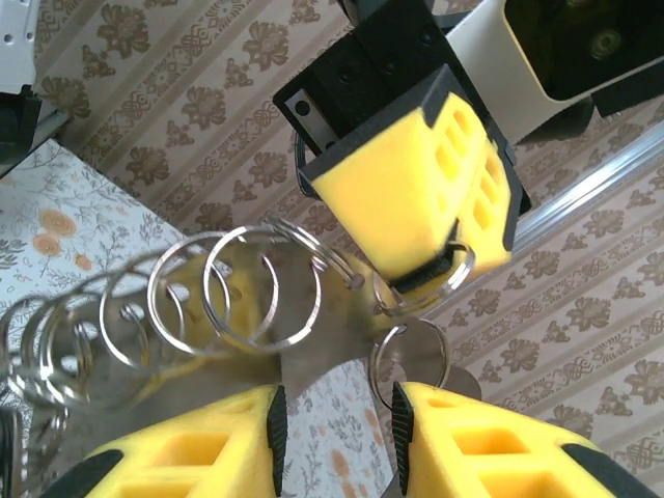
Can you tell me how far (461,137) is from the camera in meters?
0.11

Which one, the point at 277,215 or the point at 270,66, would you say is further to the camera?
the point at 277,215

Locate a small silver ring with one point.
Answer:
(410, 358)

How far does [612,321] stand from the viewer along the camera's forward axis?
2.181 feet

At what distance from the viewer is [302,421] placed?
1.938 ft

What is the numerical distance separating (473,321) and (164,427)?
837 millimetres

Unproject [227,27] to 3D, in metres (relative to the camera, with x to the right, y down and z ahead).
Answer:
(-0.152, -0.312, 0.567)

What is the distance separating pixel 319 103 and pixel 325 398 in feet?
2.00

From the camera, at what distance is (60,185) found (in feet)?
1.63

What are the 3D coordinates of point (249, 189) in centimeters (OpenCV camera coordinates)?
(-15.1, -10.5, 71.4)

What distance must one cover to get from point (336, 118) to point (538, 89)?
0.07 m

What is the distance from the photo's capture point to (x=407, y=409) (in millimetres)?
81

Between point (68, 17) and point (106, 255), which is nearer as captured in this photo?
point (106, 255)

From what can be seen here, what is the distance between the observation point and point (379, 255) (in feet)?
0.30

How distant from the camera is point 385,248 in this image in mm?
93

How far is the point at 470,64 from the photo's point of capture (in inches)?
5.60

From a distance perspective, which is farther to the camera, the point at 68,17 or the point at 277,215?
the point at 277,215

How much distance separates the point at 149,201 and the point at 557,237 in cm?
78.8

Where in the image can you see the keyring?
(464, 272)
